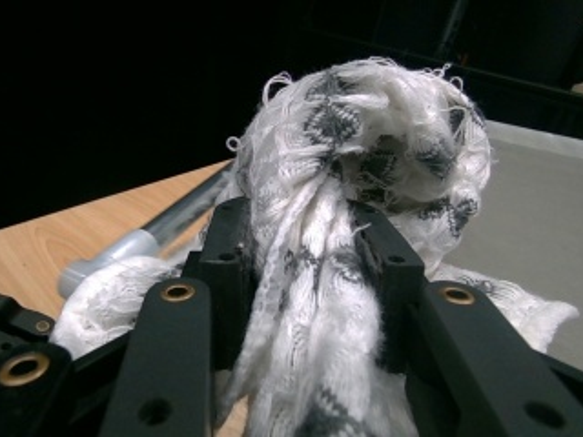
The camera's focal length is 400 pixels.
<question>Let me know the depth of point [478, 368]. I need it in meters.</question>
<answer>0.058 meters</answer>
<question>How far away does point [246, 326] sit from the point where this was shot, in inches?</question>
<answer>3.1 inches</answer>
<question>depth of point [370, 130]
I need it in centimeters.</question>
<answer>9.8 centimeters</answer>
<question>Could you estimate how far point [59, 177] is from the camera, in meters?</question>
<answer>1.111 meters</answer>
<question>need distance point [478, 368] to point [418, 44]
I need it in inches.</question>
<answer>75.7 inches</answer>
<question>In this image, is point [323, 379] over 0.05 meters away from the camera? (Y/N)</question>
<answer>Y</answer>
